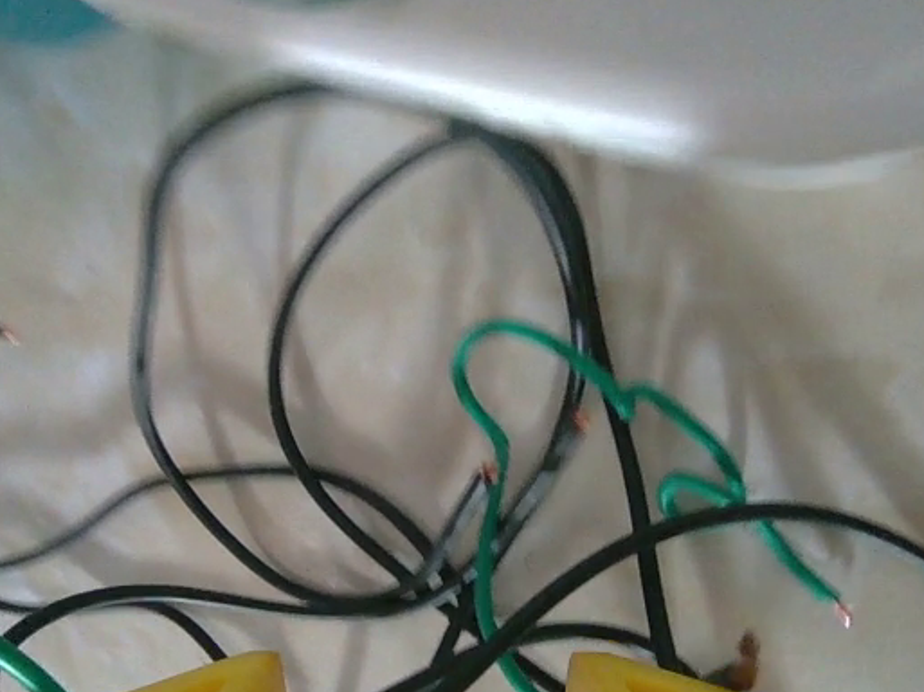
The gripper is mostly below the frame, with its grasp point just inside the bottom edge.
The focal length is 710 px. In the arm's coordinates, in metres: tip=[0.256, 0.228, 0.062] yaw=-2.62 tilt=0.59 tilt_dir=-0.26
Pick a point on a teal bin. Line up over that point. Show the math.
Teal bin: pixel (35, 11)
Spot straight below the gripper: (521, 602)
Error right in the image ≈ -0.100 m
Error up in the image ≈ 0.119 m
Image right, in the arm's axes = (cos(yaw), sin(yaw)) = (cos(-2.62), sin(-2.62)) = (-0.867, -0.498)
Image up, in the arm's axes = (-sin(yaw), cos(yaw)) = (0.498, -0.867)
Move = error right × image right + error up × image up = -0.100 × (-0.867, -0.498) + 0.119 × (0.498, -0.867) = (0.146, -0.053) m
Goal = tip + move = (0.256, 0.228) + (0.146, -0.053) = (0.402, 0.175) m
Length of the move = √(0.146² + (-0.053)²) = 0.155 m
Lined up before the move (within 0.02 m)? 0.155 ≥ 0.02, so no
